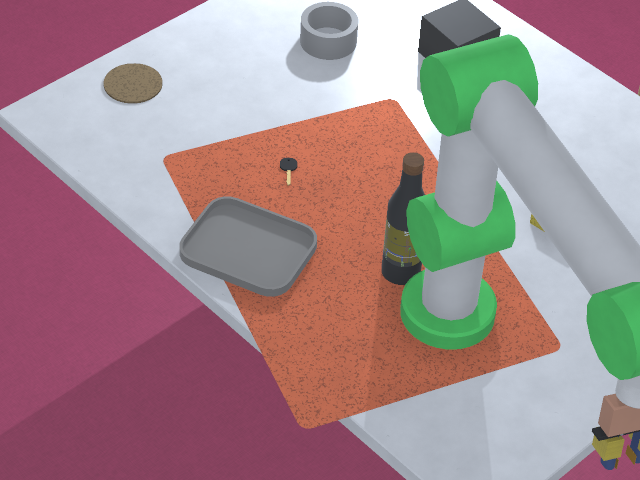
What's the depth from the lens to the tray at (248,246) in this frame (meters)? 2.57 m or so.
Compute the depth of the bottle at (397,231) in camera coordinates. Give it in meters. Estimated at 2.45 m.
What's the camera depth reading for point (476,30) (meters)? It's 2.83 m away.
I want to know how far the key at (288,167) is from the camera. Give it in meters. 2.69 m, roughly.
